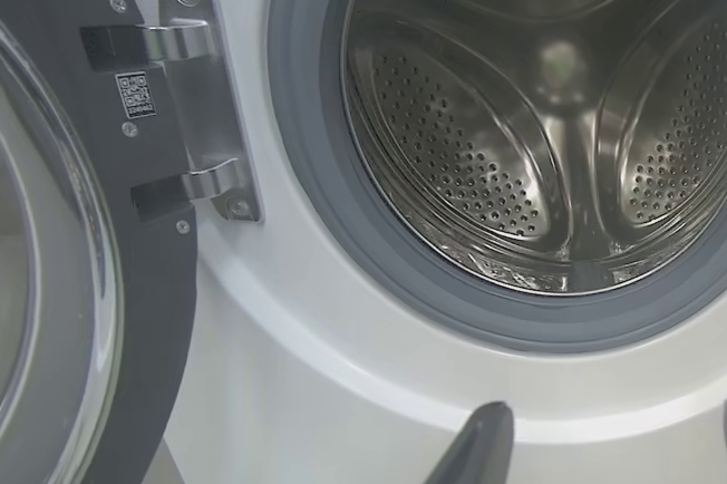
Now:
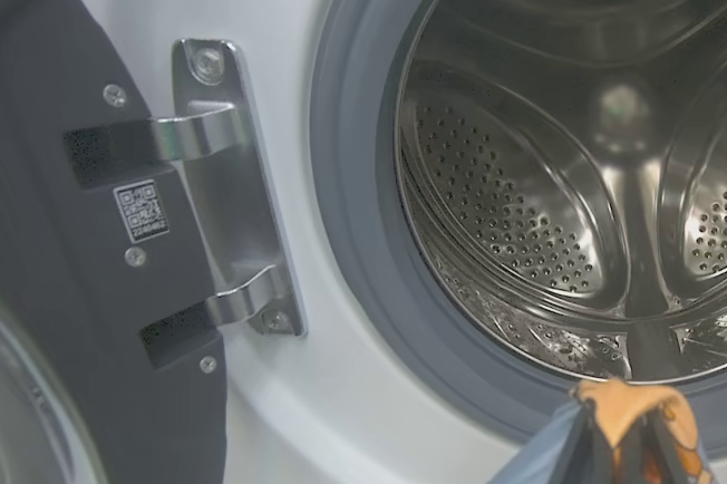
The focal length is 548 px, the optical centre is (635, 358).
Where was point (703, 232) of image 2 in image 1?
[639, 182]
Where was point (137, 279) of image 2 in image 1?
[131, 147]
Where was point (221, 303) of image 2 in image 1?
[193, 181]
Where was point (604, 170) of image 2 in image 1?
[546, 120]
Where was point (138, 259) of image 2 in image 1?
[132, 132]
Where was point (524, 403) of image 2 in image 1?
[458, 296]
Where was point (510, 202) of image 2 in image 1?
[460, 148]
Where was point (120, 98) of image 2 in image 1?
[122, 6]
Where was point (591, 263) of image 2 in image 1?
[537, 209]
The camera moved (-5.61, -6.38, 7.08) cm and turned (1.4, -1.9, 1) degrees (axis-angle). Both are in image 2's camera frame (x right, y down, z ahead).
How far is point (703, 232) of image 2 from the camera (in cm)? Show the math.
Same point in image 1: (639, 182)
Lens distortion: small
Corrected for the turn = (639, 182) rotated by (-1.4, 1.9, -1) degrees = (654, 196)
Parallax in x = 654 - 703 = -49 px
Pixels from centre = 654 - 635 = 19 px
Depth = (focal length * move right - pixels from centre * move ahead) / parallax = (548 * (-5.61) - 19 * 7.08) / (-49) = (-3074.28 - 134.52) / (-49) = -3208.8 / (-49) = 65.5 cm
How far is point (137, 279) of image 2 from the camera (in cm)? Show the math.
Same point in image 1: (131, 147)
Lens distortion: too large to triangulate
Depth by eye ~ 19.7 cm
